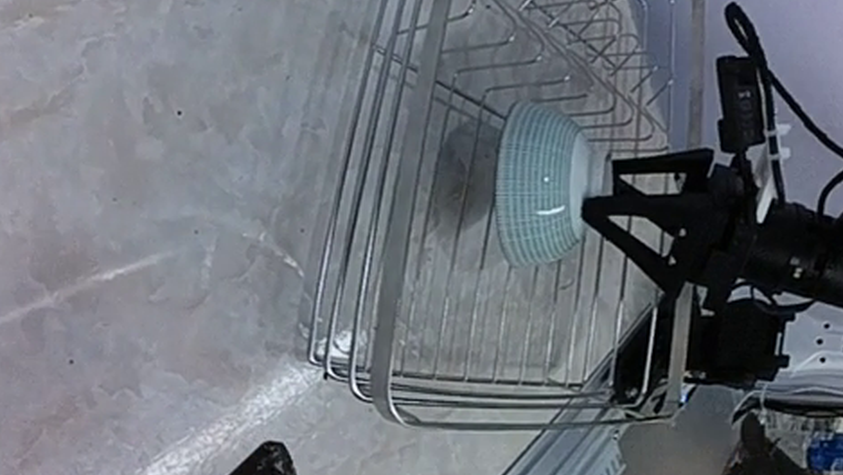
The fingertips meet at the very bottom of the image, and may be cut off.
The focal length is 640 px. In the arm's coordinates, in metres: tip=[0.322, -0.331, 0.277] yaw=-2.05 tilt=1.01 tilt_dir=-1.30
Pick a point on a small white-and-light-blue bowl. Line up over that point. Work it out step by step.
Small white-and-light-blue bowl: at (550, 170)
Spot straight below the gripper: (104, 323)
Gap right in the image ≈ 0.221 m
Gap up in the image ≈ 0.086 m
Image right, in the arm's axes = (cos(yaw), sin(yaw)) = (cos(-2.05), sin(-2.05)) = (-0.461, -0.887)
Image up, in the arm's axes = (-sin(yaw), cos(yaw)) = (0.887, -0.461)
Move = gap right × image right + gap up × image up = 0.221 × (-0.461, -0.887) + 0.086 × (0.887, -0.461) = (-0.026, -0.236) m
New position = tip + move = (0.322, -0.331) + (-0.026, -0.236) = (0.296, -0.567) m
Distance to move = √((-0.026)² + (-0.236)²) = 0.237 m
Lined up already (within 0.02 m)? 0.237 ≥ 0.02, so no
